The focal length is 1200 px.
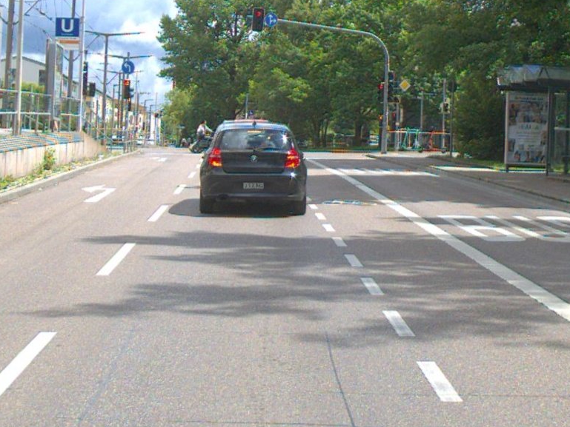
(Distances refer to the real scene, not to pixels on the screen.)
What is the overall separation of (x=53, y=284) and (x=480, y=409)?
5.49 meters

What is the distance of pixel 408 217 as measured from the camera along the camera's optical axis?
743 inches

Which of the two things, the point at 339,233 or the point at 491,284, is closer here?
the point at 491,284

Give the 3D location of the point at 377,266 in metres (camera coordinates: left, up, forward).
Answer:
(-0.97, -0.53, 12.61)

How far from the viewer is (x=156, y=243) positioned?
47.8 feet

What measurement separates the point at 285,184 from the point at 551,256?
5444mm

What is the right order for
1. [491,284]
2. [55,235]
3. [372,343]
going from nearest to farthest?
[372,343] → [491,284] → [55,235]

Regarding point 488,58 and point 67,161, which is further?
point 488,58

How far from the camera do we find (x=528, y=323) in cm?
926

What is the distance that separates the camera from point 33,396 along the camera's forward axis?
22.1 feet

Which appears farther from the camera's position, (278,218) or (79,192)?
(79,192)

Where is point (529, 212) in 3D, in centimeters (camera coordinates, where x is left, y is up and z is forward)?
(-412, 1, 2013)

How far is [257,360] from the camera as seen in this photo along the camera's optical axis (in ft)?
25.1

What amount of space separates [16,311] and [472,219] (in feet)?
34.7

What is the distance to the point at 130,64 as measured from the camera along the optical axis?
54.1 m

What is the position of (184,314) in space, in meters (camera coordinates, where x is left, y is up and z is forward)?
(0.77, -0.75, 9.37)

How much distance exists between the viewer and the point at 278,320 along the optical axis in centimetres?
909

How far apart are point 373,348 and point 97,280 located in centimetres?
399

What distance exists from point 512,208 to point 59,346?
1431 centimetres

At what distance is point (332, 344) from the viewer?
8270 millimetres

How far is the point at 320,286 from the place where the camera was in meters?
10.9

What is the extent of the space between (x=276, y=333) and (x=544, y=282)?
398 centimetres

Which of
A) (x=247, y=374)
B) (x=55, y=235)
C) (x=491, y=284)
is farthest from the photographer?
(x=55, y=235)
